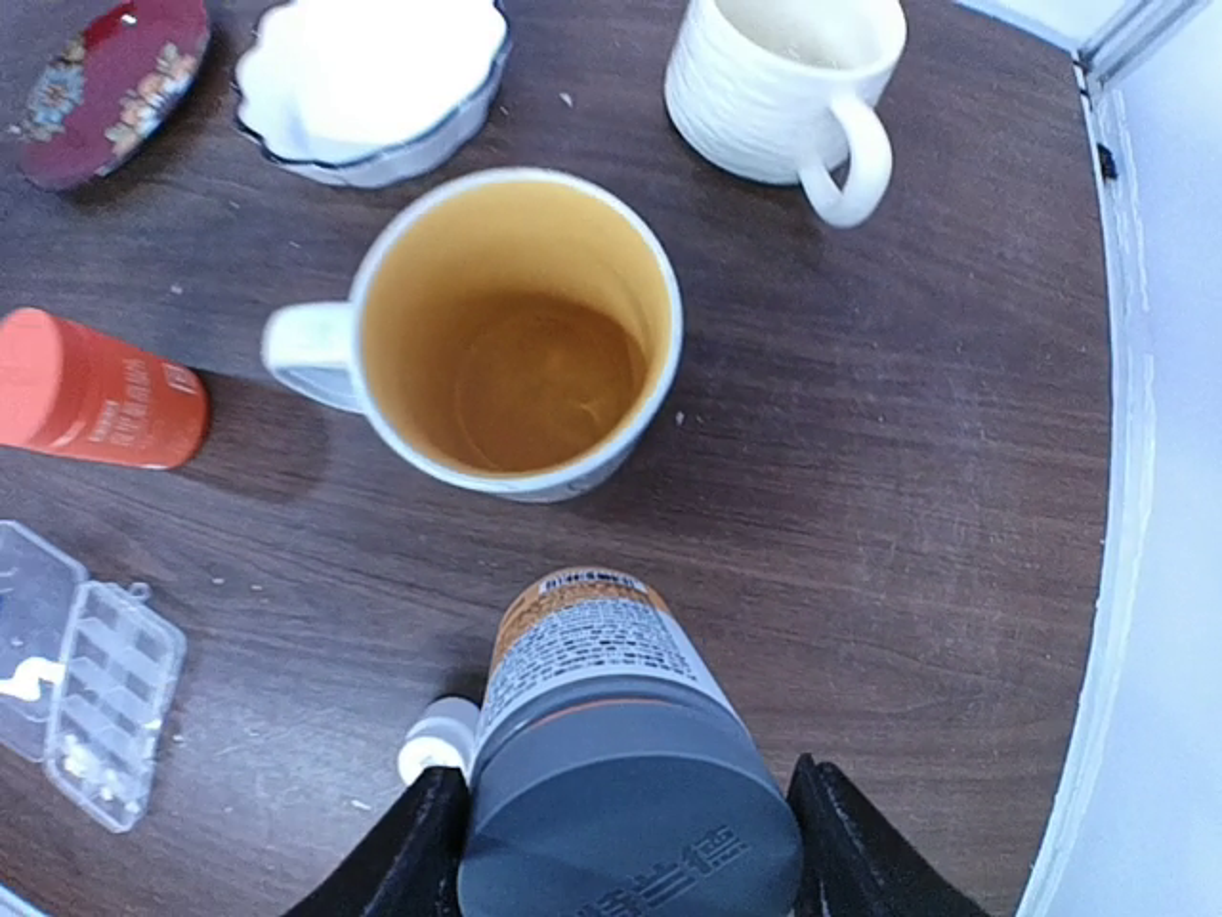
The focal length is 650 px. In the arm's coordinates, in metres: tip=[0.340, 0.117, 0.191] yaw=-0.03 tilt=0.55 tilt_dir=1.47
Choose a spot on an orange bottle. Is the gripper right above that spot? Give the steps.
Orange bottle: at (86, 396)
Spot straight below the gripper: (630, 799)
Offset right in the picture ~ -0.192 m
Offset up in the picture ~ 0.089 m
Picture right, in the arm's axes = (cos(yaw), sin(yaw)) = (cos(-0.03), sin(-0.03)) = (1.000, -0.030)
Picture up, in the arm's axes = (-sin(yaw), cos(yaw)) = (0.030, 1.000)
Move = offset right * picture right + offset up * picture up = -0.192 * (1.000, -0.030) + 0.089 * (0.030, 1.000) = (-0.189, 0.095) m
Goal = tip + move = (0.340, 0.117) + (-0.189, 0.095) = (0.151, 0.212) m
Length of the move = sqrt((-0.189)**2 + 0.095**2) = 0.212 m
Lined up (within 0.02 m)? 0.212 >= 0.02, so no
